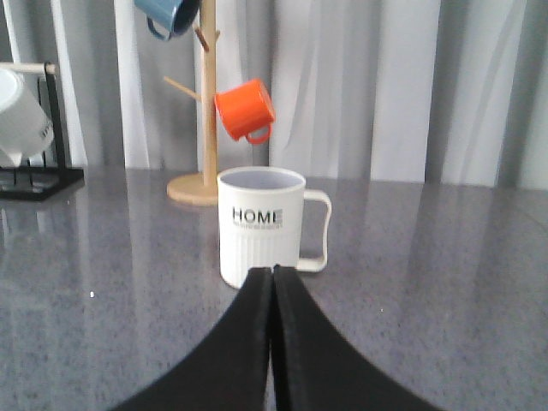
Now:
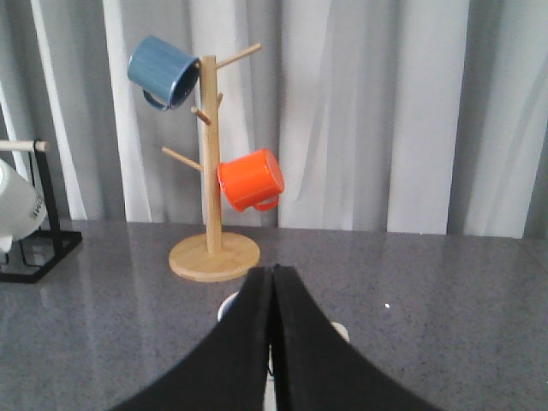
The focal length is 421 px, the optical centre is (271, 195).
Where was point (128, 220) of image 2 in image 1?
[127, 164]
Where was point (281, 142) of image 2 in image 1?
[273, 89]
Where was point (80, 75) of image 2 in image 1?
[87, 21]
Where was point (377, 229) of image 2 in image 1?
[361, 178]
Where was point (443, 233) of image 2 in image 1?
[422, 181]
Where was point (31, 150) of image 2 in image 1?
[41, 72]
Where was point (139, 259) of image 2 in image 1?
[138, 187]
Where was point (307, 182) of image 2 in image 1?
[297, 127]
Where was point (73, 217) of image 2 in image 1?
[74, 163]
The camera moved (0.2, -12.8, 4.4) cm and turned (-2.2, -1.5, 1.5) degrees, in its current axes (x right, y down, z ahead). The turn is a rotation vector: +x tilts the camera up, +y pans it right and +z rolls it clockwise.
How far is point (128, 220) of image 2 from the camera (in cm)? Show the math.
Match in image 1: (127, 164)
Lens distortion: small
Without the rotation = (127, 164) rotated by (2.2, 1.5, -1.5) degrees = (138, 152)
Shift in y = 152 − 220 = -68 px
Pixels from centre = 152 − 195 = -43 px
Depth = (focal length × move down − pixels from centre × move ahead) ÷ shift = (421 × (-12.8) − (-43) × 4.4) ÷ (-68) = (-5388.8 − (-189.2)) ÷ (-68) = -5199.6 ÷ (-68) = 76.5 cm
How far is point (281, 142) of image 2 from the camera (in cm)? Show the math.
Match in image 1: (273, 89)
Lens distortion: small
Without the rotation = (273, 89) rotated by (2.2, 1.5, -1.5) degrees = (281, 71)
Shift in y = 71 − 142 = -71 px
Pixels from centre = 71 − 195 = -124 px
Depth = (focal length × move down − pixels from centre × move ahead) ÷ shift = (421 × (-12.8) − (-124) × 4.4) ÷ (-71) = (-5388.8 − (-545.6)) ÷ (-71) = -4843.2 ÷ (-71) = 68.2 cm
